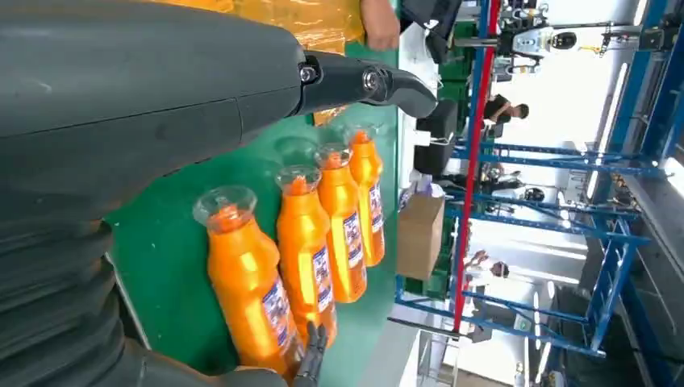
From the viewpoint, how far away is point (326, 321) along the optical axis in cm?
53.7

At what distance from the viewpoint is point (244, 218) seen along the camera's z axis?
1.200ft

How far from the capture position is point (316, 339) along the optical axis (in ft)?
1.628

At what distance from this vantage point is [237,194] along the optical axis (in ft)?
1.217

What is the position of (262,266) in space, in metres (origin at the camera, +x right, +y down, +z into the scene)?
(-0.093, 0.078, 0.381)

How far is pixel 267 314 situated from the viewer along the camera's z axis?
0.401 m

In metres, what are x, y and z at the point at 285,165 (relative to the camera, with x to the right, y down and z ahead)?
(-0.089, -0.043, 0.502)

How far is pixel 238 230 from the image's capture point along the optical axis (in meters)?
0.361

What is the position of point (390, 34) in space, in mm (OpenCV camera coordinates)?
(84, -312, 666)

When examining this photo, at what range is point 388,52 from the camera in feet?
2.548

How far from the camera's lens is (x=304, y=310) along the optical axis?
0.501 meters

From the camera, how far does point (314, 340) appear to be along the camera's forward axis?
49.4 centimetres
